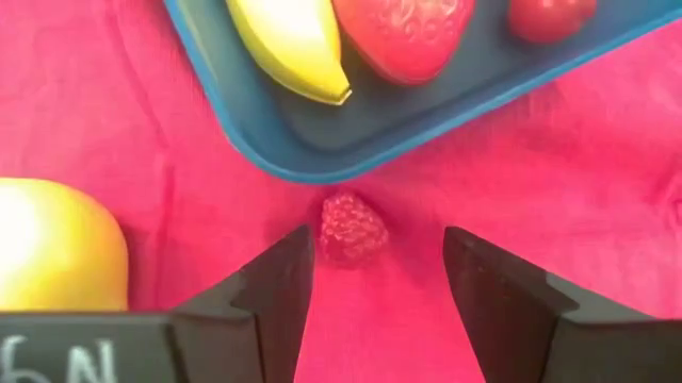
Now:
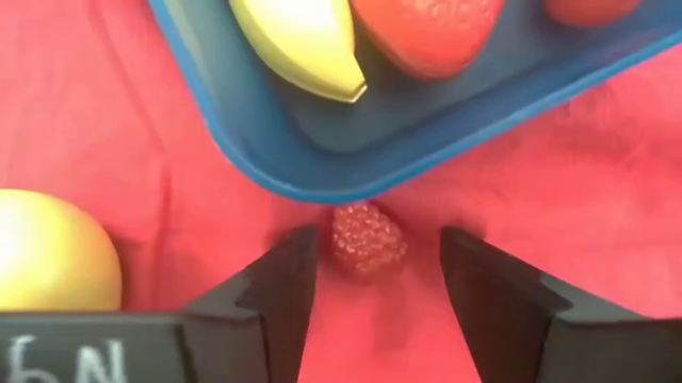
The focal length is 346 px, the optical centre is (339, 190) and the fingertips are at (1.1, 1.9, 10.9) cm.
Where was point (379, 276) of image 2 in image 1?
[363, 261]
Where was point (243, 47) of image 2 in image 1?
[244, 55]
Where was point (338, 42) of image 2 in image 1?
[326, 51]
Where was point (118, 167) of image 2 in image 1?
[126, 161]
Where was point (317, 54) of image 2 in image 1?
[307, 62]
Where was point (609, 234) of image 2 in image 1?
[567, 224]
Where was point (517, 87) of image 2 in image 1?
[482, 94]
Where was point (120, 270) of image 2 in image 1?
[128, 258]
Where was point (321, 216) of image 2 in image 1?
[312, 207]
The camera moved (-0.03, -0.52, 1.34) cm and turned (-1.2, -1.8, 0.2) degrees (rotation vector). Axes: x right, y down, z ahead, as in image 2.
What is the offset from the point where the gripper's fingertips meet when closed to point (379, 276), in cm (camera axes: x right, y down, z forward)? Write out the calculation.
Match in image 1: (363, 261)
Lens distortion: small
Corrected for the turn = (363, 261) rotated by (1.2, 1.8, -0.2) degrees = (374, 254)
Disparity in y = 254 − 276 = -22 px
Pixels from centre = 254 − 190 = 64 px
Depth = (focal length × move down − pixels from centre × move ahead) ÷ disparity = (346 × (-0.52) − 64 × 1.34) ÷ (-22) = (-179.92 − 85.76) ÷ (-22) = -265.68 ÷ (-22) = 12.1 cm
Right of the camera = (x − centre x) × depth ÷ focal length = (379 − 339) × 12.1 ÷ 346 = 1.4 cm
Down from the camera = (y − centre y) × depth ÷ focal length = (276 − 190) × 12.1 ÷ 346 = 3.0 cm
From the fingertips = (right, down, depth) − fingertips = (1.4, 3.0, 12.1) − (1.1, 1.9, 10.9) = (0.3, 1.1, 1.2) cm
Between the fingers? maybe
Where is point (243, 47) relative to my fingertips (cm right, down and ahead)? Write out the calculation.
Match in image 1: (244, 55)
Lens distortion: small, but the parallax is too slight for a reliable depth
Estimated depth ≈ 9.6 cm
Right of the camera = (x − centre x) × depth ÷ focal length = (243 − 339) × 9.6 ÷ 346 = -2.7 cm
Down from the camera = (y − centre y) × depth ÷ focal length = (47 − 190) × 9.6 ÷ 346 = -4.0 cm
From the fingertips = (right, down, depth) − fingertips = (-2.7, -4.0, 9.6) − (1.1, 1.9, 10.9) = (-3.8, -5.9, -1.3) cm
Between the fingers? no
